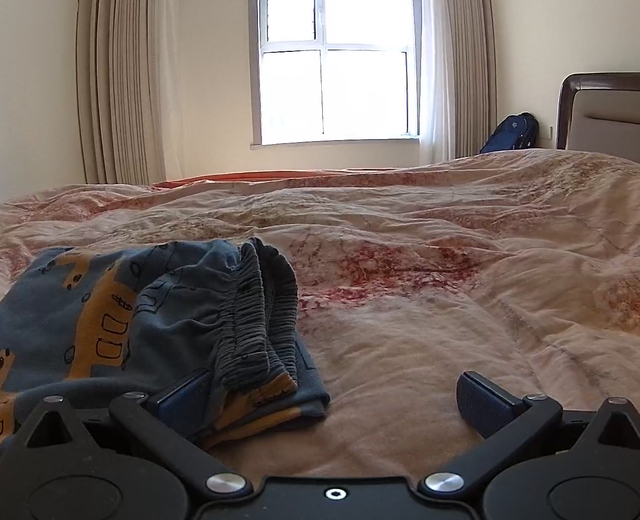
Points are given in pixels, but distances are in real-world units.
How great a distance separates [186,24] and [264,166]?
1328mm

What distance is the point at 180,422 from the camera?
101 millimetres

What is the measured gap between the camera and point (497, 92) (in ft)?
8.312

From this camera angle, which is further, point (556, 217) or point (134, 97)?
point (134, 97)

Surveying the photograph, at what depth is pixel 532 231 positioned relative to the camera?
0.365 m

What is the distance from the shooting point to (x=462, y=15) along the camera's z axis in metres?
2.309

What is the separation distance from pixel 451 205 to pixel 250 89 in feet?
8.238

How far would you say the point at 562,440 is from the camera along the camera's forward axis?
0.230ft

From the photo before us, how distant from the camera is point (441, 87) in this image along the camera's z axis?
250.7 cm

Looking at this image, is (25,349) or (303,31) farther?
(303,31)

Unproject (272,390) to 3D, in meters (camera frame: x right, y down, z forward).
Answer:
(-0.020, 0.053, 0.144)

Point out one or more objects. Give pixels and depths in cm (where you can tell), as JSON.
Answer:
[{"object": "curtained window", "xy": [337, 62]}, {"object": "dark blue backpack", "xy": [512, 134], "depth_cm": 216.1}]

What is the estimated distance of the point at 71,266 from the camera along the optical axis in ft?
0.736

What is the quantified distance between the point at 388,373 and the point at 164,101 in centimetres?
272.9

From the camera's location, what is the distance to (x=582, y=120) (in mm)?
1457

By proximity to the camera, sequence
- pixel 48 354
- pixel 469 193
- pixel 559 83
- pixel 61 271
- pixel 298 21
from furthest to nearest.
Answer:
pixel 298 21 → pixel 559 83 → pixel 469 193 → pixel 61 271 → pixel 48 354

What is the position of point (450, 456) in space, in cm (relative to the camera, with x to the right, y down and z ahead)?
(4.8, 7.2, 11.8)

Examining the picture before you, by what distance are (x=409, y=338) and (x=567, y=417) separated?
4.75 inches
